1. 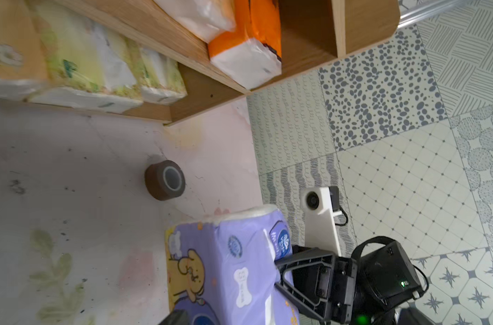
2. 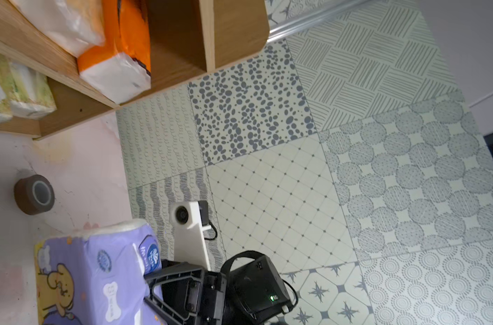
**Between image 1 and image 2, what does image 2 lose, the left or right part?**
Left.

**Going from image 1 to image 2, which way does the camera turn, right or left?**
Right.

